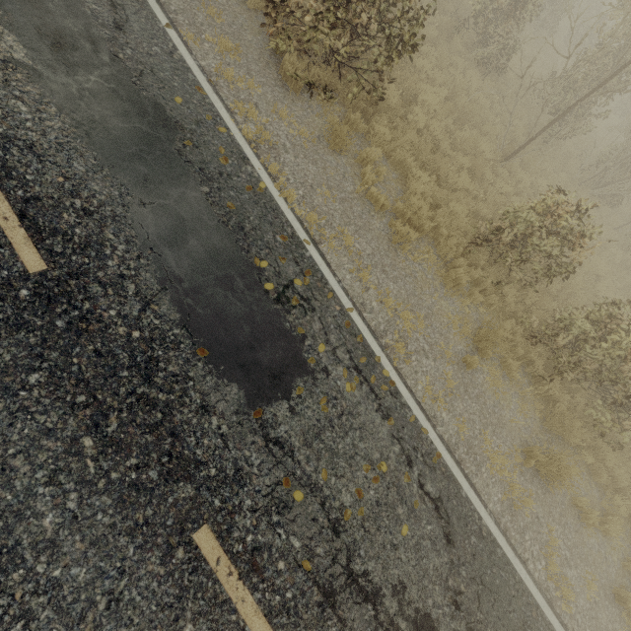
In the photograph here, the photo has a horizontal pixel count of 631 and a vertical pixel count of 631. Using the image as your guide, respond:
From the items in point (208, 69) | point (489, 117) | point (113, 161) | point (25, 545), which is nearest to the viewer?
point (25, 545)

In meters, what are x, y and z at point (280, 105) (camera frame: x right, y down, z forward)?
(-0.75, -4.49, 6.73)

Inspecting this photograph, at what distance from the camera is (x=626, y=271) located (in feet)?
36.9

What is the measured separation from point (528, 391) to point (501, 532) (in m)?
2.99

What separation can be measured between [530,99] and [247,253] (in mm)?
15330

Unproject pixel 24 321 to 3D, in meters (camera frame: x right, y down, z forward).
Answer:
(-3.19, 0.07, 3.45)

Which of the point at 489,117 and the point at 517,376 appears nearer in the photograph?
the point at 517,376

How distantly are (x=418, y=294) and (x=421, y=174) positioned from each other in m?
3.14

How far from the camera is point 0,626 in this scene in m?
2.74

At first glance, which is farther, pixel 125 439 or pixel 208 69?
pixel 208 69

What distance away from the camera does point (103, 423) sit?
3.47 meters

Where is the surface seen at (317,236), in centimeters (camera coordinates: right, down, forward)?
(5, -151, 600)

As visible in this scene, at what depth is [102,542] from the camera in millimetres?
3178

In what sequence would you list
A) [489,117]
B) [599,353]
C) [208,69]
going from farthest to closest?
1. [489,117]
2. [599,353]
3. [208,69]

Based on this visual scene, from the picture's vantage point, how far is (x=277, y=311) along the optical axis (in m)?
4.91

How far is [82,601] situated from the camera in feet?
9.82

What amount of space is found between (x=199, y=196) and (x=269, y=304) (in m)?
2.01

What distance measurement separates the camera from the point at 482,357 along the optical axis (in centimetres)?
697

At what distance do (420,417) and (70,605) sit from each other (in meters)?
4.99

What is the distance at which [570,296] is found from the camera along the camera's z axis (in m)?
9.48

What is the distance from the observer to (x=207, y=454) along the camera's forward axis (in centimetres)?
383

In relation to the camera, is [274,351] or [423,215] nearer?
[274,351]

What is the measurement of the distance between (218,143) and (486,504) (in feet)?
26.3
